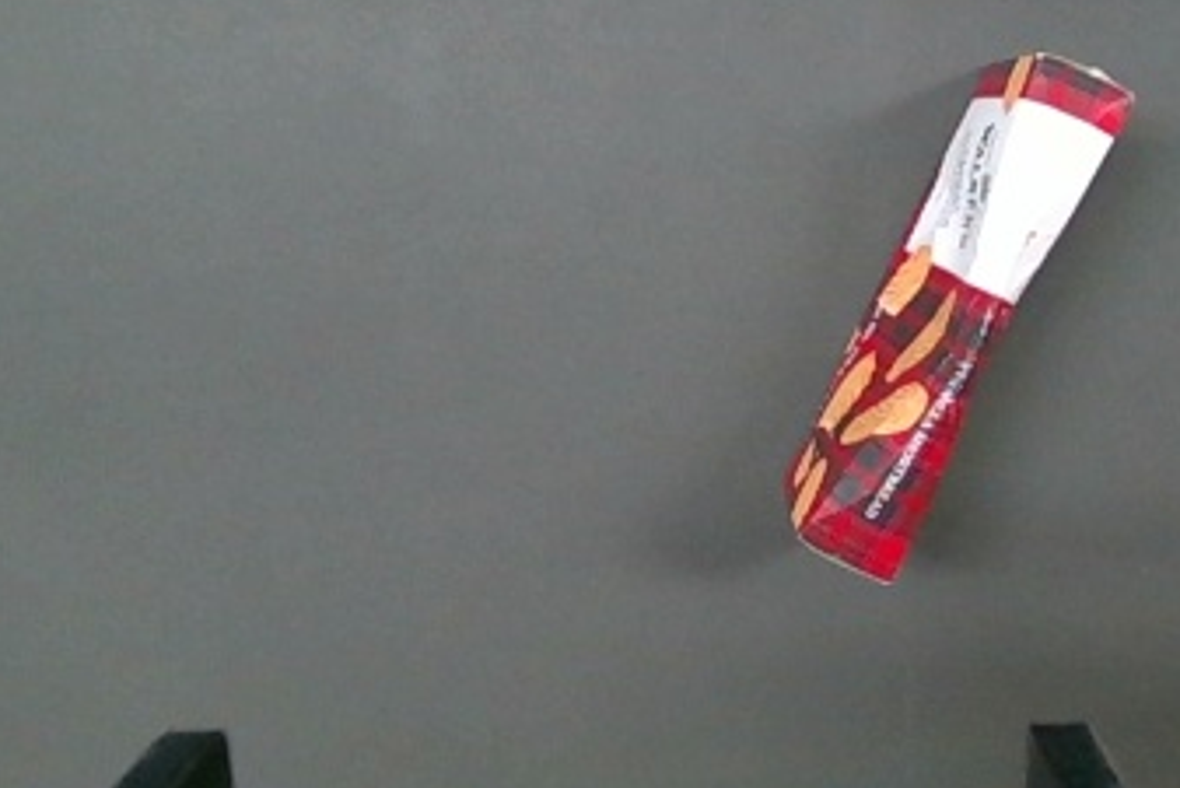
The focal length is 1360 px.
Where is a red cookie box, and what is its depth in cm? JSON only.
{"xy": [950, 316], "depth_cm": 52.8}
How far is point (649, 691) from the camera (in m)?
0.641
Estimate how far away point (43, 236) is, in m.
0.632
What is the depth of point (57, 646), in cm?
65.0
